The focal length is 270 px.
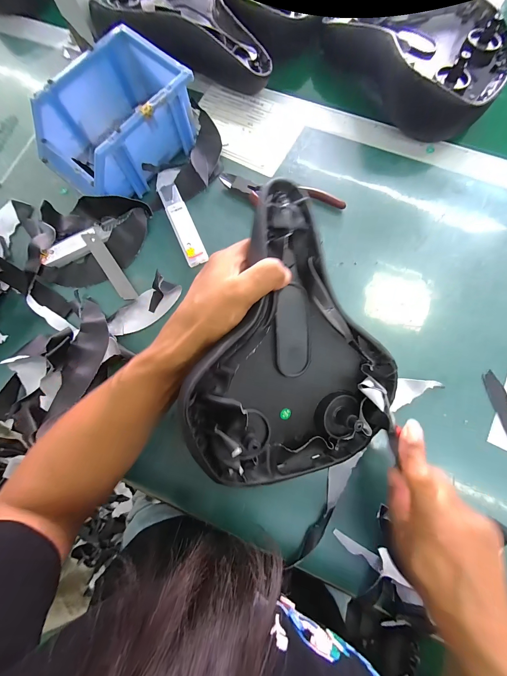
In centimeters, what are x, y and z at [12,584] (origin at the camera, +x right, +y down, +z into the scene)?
(-13.9, 14.2, 15.5)

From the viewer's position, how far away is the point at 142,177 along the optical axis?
0.337 meters

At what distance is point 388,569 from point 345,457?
0.105 metres

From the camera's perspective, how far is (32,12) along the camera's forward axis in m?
0.477

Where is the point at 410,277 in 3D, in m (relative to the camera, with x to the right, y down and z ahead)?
(0.186, -0.072, 0.319)

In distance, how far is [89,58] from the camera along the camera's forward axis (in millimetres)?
314

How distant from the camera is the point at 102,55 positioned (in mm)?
321

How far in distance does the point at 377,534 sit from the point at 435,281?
27.8cm

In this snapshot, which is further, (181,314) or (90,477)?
(90,477)

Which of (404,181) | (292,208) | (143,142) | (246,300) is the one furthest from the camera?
(404,181)

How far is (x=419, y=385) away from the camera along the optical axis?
0.289 meters

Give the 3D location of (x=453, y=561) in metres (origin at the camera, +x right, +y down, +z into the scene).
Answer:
(0.134, 0.150, 0.181)

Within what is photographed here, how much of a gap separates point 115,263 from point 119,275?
0.054 ft

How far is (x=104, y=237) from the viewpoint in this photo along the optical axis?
1.100 ft

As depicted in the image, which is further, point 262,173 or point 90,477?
point 262,173

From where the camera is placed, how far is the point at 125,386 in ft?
0.693

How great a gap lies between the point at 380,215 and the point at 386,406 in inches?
9.64

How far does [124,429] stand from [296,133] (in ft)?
1.385

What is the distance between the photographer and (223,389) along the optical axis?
0.648 feet

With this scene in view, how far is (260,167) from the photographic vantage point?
1.186 feet

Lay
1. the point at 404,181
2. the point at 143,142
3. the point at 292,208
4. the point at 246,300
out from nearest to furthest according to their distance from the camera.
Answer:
the point at 246,300 < the point at 292,208 < the point at 143,142 < the point at 404,181

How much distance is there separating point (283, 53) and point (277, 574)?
659mm

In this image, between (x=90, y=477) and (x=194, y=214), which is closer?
(x=90, y=477)
